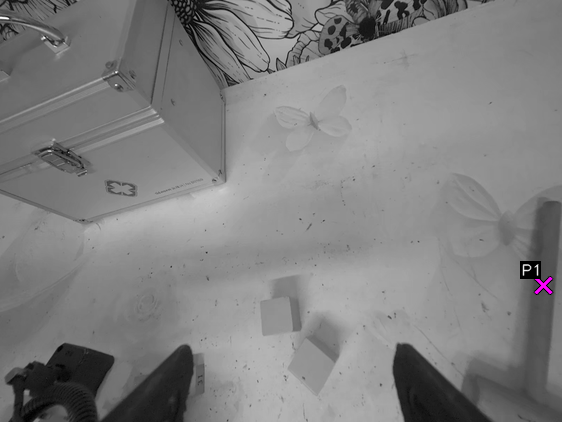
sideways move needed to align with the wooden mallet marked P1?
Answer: 20.1 cm right.
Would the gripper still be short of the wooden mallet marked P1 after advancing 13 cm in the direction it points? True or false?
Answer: False
